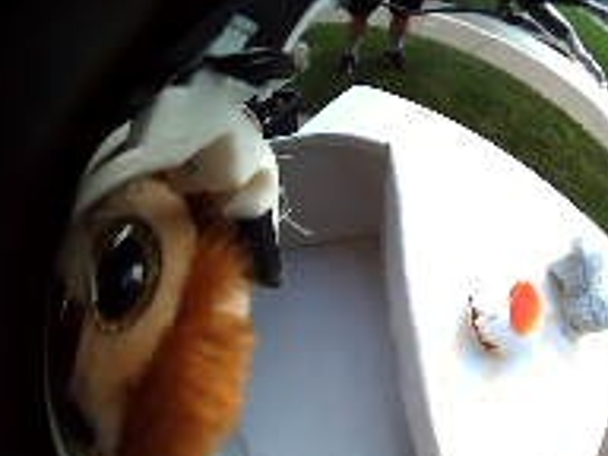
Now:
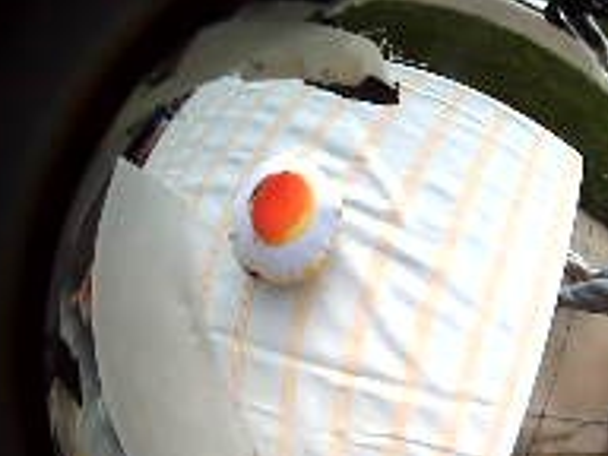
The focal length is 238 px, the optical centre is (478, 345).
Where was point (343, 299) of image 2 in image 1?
[523, 367]
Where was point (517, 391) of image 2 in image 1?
[599, 433]
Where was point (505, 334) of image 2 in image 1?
[597, 395]
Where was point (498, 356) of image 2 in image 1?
[593, 410]
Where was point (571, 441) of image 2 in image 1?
out of view
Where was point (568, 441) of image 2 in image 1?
out of view
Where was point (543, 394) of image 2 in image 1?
hidden
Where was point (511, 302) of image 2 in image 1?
[602, 375]
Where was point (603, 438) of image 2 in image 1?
out of view
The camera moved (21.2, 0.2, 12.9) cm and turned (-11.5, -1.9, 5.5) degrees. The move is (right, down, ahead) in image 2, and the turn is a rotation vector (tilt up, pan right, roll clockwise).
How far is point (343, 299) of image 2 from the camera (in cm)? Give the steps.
In image 1: (523, 367)
Lens distortion: too large to triangulate
Estimated depth ~ 21.5 cm
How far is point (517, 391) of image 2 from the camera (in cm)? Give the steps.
In image 1: (599, 433)
Lens distortion: too large to triangulate
Estimated depth ~ 30.5 cm
